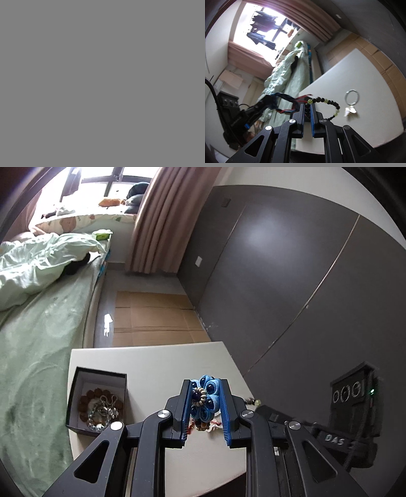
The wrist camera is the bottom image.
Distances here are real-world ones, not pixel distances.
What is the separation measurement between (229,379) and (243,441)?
33.4cm

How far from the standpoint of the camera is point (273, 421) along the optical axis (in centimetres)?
14.1

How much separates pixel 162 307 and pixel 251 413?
123.0cm

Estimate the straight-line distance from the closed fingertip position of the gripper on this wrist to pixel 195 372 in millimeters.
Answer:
246

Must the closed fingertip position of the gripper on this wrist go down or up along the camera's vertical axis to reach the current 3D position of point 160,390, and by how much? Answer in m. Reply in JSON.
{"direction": "down", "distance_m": 0.063}

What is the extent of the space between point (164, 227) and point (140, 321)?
3.046 feet

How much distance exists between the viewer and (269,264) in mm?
660

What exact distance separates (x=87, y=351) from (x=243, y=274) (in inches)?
33.28

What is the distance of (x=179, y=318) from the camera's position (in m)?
1.185

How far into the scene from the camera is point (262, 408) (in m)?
0.160

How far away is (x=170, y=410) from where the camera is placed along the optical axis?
8.4 cm

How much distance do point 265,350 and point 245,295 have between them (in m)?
0.324

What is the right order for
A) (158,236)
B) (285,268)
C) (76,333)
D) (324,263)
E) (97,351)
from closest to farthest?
1. (97,351)
2. (76,333)
3. (324,263)
4. (285,268)
5. (158,236)

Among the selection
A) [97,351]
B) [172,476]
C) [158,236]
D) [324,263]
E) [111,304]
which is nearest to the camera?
[172,476]

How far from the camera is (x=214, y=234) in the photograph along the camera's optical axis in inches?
40.48

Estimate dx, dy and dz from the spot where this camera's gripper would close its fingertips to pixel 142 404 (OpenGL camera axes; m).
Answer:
(-0.121, -0.084, -0.143)

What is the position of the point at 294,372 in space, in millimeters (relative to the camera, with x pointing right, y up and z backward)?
(395, -124, -595)

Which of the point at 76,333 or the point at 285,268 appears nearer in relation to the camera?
the point at 76,333

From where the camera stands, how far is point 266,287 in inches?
27.54

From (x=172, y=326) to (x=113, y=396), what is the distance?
88.4 centimetres

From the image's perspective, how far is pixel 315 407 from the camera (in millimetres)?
487

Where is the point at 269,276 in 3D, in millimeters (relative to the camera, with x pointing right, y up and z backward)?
(322, 334, -675)

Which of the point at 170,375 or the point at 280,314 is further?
the point at 280,314

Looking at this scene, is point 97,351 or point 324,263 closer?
point 97,351

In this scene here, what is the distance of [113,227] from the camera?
3.201ft

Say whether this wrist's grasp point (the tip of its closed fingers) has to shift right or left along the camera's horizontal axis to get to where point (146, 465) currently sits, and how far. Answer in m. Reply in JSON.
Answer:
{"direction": "left", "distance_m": 0.021}

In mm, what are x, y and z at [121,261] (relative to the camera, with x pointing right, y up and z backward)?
(-862, 863, -1300)
